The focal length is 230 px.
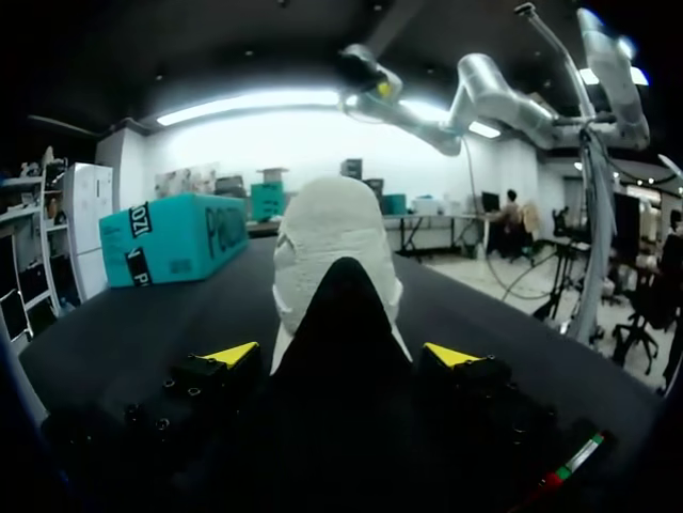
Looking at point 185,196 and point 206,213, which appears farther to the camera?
point 206,213

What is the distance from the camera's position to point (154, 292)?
0.951ft

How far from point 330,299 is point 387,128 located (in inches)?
147.86

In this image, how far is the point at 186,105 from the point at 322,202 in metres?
3.719

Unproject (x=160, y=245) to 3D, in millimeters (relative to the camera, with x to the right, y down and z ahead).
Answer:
(-332, -31, 313)

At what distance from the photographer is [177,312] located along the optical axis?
0.224 m

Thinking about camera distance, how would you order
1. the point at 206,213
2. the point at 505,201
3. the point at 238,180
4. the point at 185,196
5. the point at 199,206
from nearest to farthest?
the point at 185,196, the point at 199,206, the point at 206,213, the point at 238,180, the point at 505,201

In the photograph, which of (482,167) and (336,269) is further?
(482,167)

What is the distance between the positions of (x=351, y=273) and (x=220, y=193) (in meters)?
2.887

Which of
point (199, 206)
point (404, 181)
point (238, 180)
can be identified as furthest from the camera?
point (404, 181)

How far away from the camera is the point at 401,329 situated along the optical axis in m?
0.189

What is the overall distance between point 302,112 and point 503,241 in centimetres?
396.3

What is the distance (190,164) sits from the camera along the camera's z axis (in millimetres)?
2613

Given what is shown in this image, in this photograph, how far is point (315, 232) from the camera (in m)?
0.107

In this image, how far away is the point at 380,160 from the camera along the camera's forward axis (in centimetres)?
318.2

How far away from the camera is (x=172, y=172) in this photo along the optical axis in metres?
2.556

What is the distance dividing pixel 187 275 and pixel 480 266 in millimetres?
3490

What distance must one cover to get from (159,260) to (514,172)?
5.498m

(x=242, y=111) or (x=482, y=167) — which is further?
(x=482, y=167)

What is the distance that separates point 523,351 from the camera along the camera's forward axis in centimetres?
12.8

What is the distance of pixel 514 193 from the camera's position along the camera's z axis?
3.064 m

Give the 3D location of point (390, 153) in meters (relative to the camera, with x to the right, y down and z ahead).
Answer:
(0.744, -1.700, 3.187)

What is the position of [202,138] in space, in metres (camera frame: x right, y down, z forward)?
(-2.141, -1.888, 2.570)
